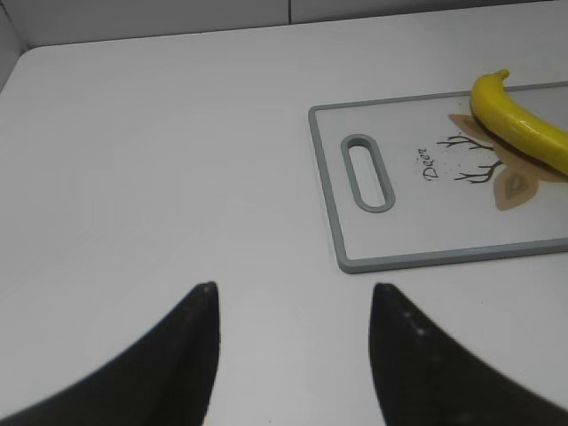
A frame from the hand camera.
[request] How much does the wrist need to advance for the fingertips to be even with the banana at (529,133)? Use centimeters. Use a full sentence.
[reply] Only counting the approach direction, the banana at (529,133) is forward of the fingertip plane by 32.8 centimetres.
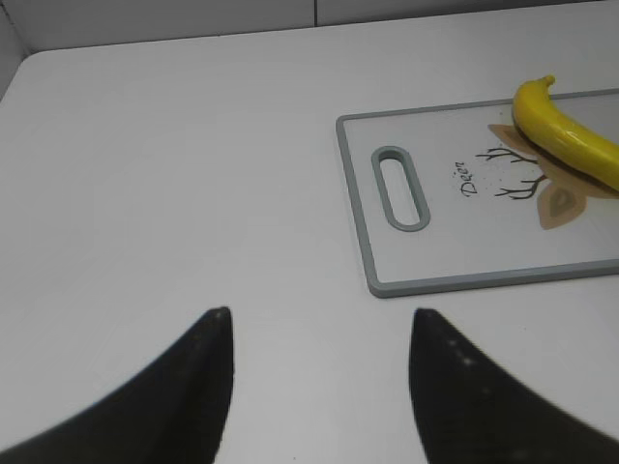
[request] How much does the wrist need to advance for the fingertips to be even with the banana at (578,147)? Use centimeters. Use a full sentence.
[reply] Only counting the approach direction, the banana at (578,147) is forward of the fingertip plane by 32.7 centimetres.
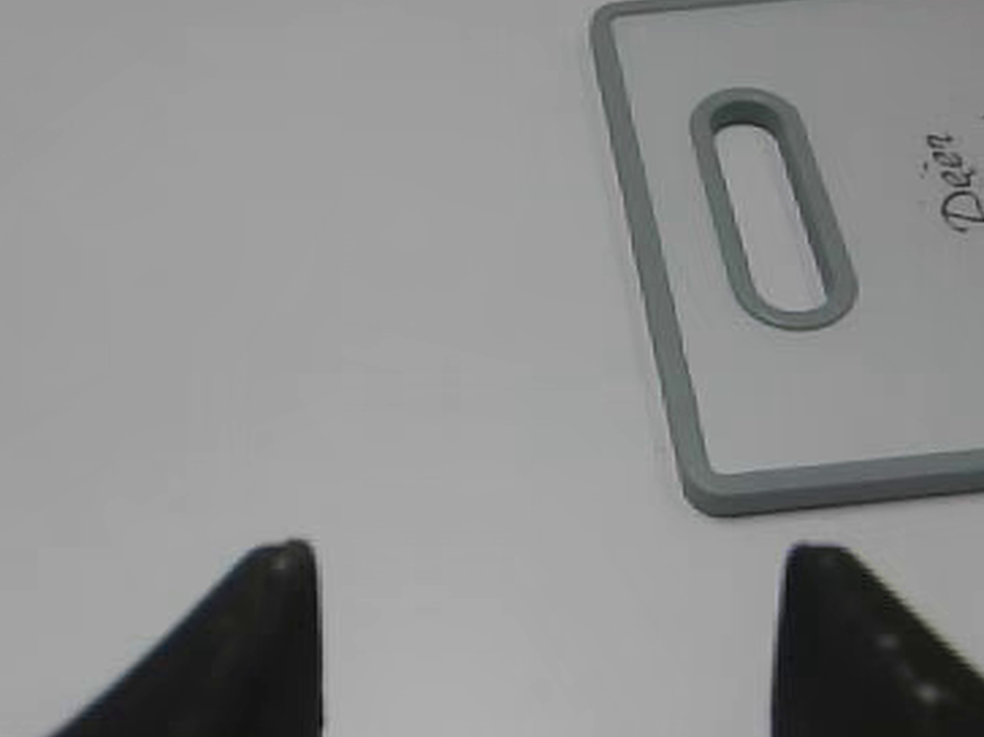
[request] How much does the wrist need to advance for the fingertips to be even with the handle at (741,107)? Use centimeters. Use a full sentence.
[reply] Only counting the approach direction, the handle at (741,107) is forward of the fingertip plane by 36.9 centimetres.
